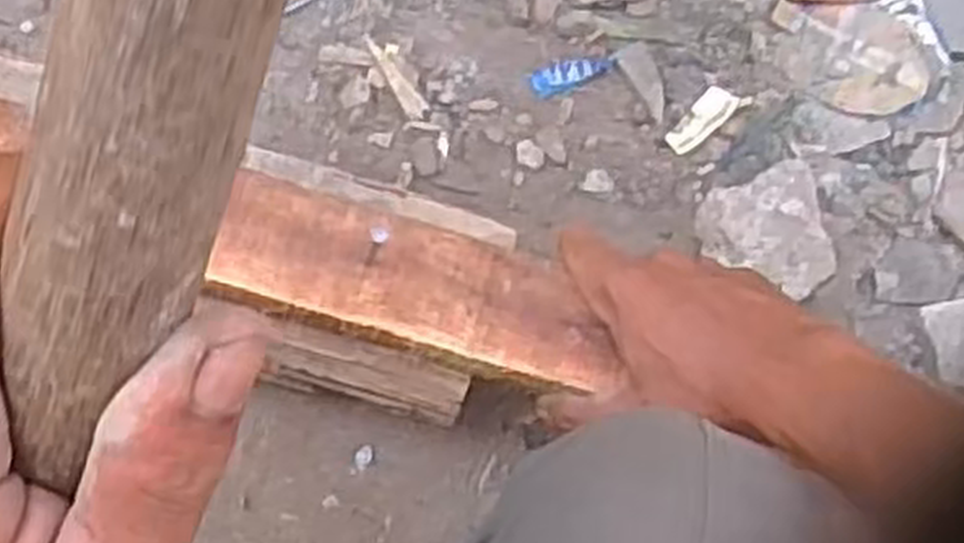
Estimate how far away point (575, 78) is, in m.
0.69
